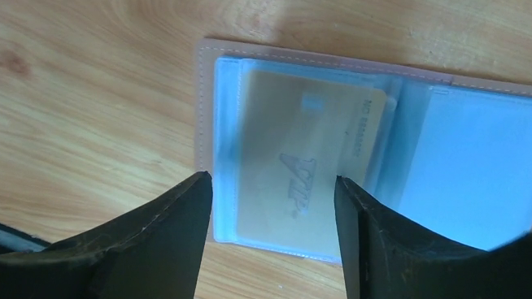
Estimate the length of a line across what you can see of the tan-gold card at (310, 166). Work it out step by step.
Real span: about 5.4 cm
Edge pixels: (241, 156), (364, 175)
Span in the image = sqrt((364 - 241)^2 + (175 - 156)^2) = 124 px
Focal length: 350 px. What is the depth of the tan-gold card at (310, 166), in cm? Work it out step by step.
Depth = focal length * real span / span in the image = 350 * 5.4 / 124 = 15.2 cm
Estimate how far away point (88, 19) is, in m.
0.150
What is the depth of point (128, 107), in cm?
16.5
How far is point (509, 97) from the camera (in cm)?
12.7
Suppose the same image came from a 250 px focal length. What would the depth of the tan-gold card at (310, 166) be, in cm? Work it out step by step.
Depth = focal length * real span / span in the image = 250 * 5.4 / 124 = 10.9 cm
